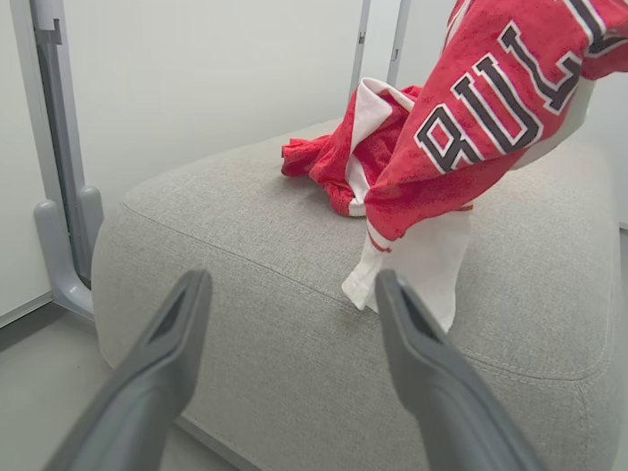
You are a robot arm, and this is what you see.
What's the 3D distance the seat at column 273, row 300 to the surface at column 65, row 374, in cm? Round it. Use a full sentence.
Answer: A string stretched from the seat at column 273, row 300 to the surface at column 65, row 374 would measure 51 centimeters.
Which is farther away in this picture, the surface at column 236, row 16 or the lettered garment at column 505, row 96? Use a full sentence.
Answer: For the surface at column 236, row 16 versus the lettered garment at column 505, row 96, the deeper object is the surface at column 236, row 16.
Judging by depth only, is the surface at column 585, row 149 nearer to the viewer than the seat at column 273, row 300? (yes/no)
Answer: No.
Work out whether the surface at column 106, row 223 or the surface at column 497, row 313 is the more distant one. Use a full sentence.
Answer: In this photo, of the surface at column 106, row 223 and the surface at column 497, row 313, the more distant one is the surface at column 106, row 223.
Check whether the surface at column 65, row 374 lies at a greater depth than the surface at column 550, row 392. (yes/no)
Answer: Yes.
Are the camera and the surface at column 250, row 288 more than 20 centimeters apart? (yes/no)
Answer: Yes.
